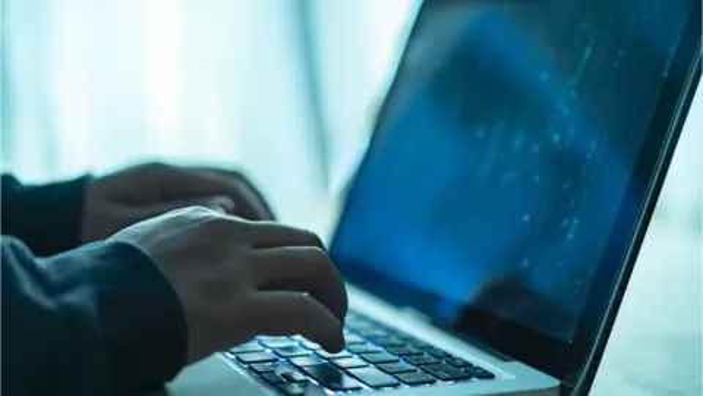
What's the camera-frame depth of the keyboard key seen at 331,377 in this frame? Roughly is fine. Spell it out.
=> Sixty centimetres
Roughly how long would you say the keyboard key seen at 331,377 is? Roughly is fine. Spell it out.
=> Three centimetres
